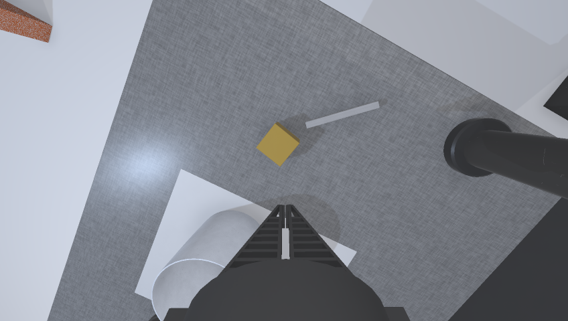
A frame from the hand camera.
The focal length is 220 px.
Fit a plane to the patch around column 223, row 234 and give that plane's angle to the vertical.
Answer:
about 1°
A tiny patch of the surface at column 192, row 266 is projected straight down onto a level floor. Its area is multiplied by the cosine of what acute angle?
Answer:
about 89°
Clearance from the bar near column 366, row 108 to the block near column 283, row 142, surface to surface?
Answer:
about 0.9in
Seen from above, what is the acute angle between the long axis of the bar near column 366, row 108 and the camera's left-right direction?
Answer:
about 16°
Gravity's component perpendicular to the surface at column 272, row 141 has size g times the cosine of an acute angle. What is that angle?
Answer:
about 0°
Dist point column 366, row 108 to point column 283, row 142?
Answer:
about 5.3in
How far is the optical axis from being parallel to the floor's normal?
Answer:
about 13°
